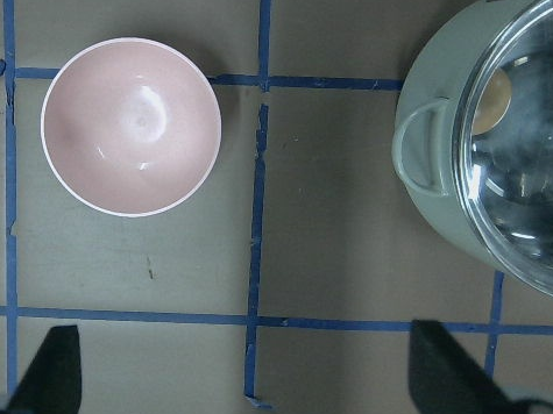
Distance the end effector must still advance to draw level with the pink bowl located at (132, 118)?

Only counting the approach direction, the pink bowl located at (132, 118) is forward of the fingertip plane by 35 centimeters.

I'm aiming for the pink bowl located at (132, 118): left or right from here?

For alignment with the pink bowl located at (132, 118), the direction of travel is left.

